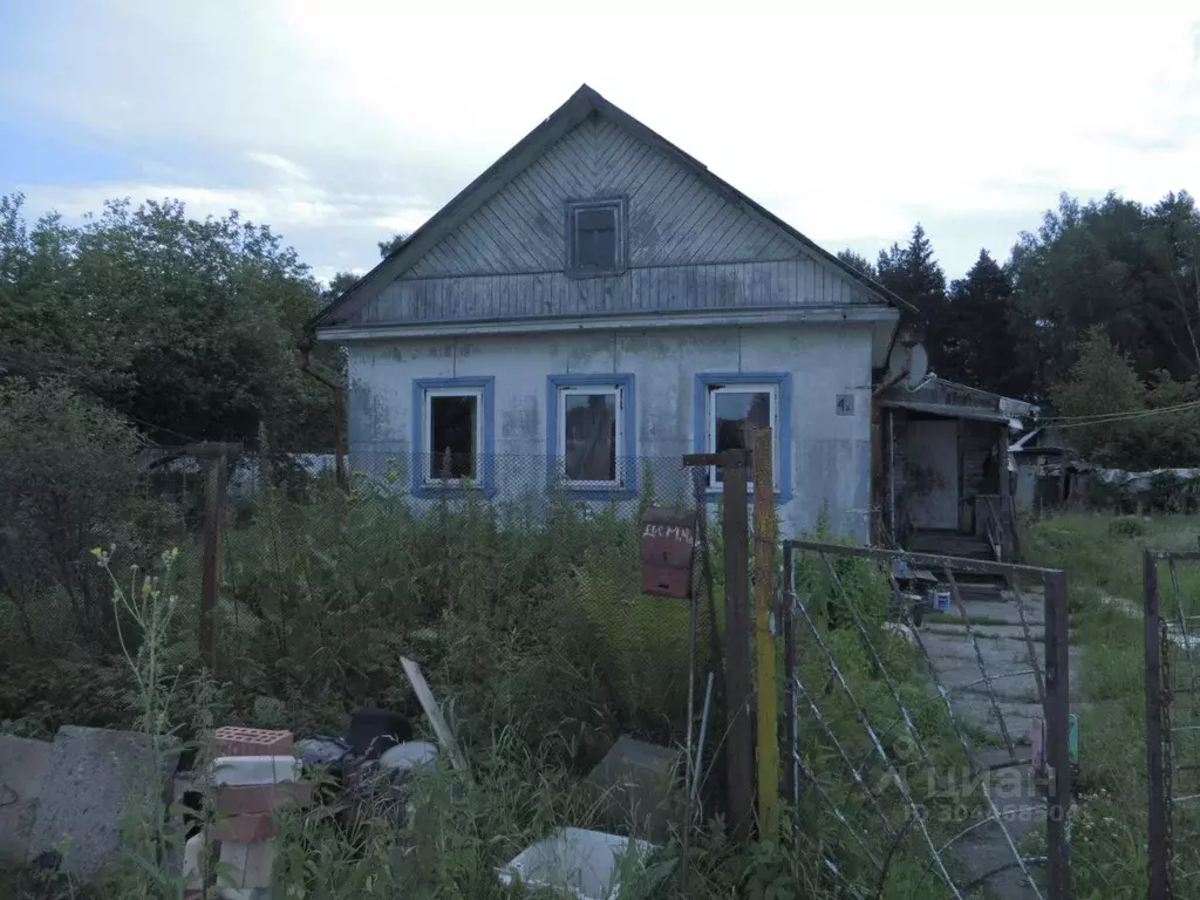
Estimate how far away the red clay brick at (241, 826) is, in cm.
339.1
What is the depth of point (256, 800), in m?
3.457
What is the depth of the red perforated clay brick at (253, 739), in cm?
374.2
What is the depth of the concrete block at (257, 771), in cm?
354.5
